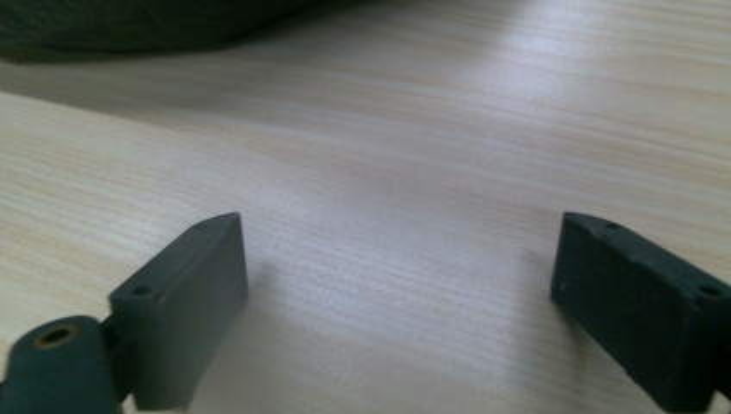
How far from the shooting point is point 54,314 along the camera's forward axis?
0.114 m

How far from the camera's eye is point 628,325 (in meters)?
0.073

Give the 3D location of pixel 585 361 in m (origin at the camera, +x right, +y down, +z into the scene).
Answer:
(0.064, 0.044, 0.106)

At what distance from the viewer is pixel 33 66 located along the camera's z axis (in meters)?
0.163

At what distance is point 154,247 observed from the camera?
0.408 feet

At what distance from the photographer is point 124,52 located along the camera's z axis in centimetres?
16.7

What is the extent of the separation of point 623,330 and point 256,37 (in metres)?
0.176

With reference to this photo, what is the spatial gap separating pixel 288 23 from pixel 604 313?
0.171 metres

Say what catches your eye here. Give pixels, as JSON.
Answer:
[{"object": "bag", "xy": [130, 26]}]

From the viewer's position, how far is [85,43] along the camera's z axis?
0.159 metres

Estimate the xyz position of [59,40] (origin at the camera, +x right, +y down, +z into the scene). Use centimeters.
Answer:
(-12.9, -7.1, 15.7)

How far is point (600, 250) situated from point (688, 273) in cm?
1.5

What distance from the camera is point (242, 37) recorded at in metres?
0.173

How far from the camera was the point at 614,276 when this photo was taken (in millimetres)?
75
